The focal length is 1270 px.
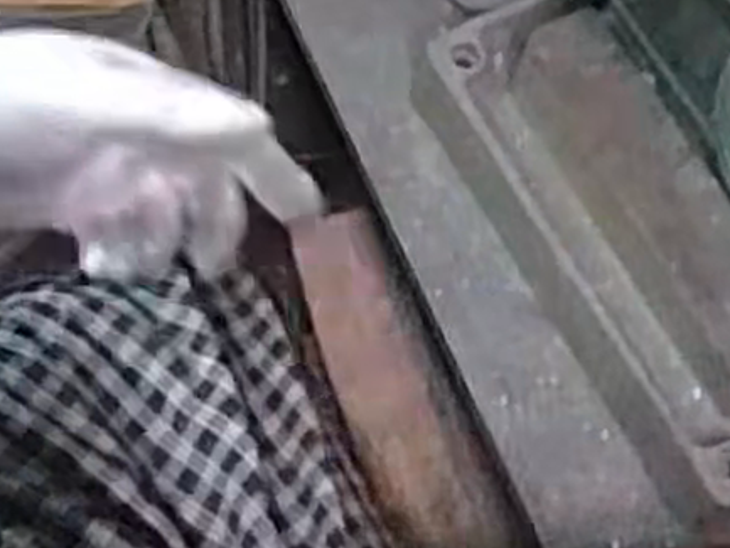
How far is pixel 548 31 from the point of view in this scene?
712 mm

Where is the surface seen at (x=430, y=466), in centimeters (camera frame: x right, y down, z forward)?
(5.4, 16.1, 106.0)

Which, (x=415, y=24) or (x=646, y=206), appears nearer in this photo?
(x=646, y=206)

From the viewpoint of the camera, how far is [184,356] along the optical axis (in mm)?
684

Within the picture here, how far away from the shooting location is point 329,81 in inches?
30.71

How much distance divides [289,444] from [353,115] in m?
0.20

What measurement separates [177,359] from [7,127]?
27.3cm

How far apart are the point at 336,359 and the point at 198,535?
16.03 inches

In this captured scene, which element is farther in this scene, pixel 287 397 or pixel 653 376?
pixel 287 397

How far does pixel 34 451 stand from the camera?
0.59 meters

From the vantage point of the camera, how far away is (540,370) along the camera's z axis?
27.76 inches

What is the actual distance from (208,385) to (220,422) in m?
0.02

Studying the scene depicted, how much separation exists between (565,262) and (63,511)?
0.972 ft

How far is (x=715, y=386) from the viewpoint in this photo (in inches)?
26.68

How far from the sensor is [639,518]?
2.249 ft

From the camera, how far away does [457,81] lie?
2.372 ft

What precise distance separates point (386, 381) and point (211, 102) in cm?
65.0

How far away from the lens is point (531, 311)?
73.3cm

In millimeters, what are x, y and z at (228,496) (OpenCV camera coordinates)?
(-70, 114, 642)

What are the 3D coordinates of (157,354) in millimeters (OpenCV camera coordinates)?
(-114, 44, 683)

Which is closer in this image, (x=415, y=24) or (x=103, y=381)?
(x=103, y=381)
